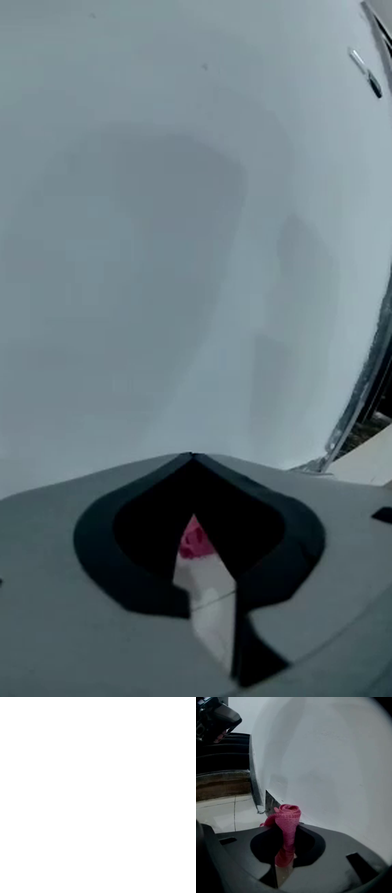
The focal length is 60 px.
In this image, is the baseboard seen at (272, 801) over 80 mm away from the camera? (yes/no) Yes
At what distance from the camera does the rolled cloth seen at (287, 818) appear (millimeters)? 82
pixel (274, 795) vs pixel (251, 771), which is further away pixel (251, 771)
pixel (291, 825) or pixel (279, 774) nearer to camera pixel (291, 825)
how far apart the baseboard seen at (272, 801) and the rolled cloth seen at (287, 818)
Answer in millimeters. 115
Judge whether pixel (267, 806) lies more than 97 mm away from the camera. (yes/no) Yes
how far is it pixel (267, 806) to pixel (251, 771)
Answer in millimeters. 293
Please give distance of pixel (279, 774) from pixel (291, 825). Answer in millimeters. 145
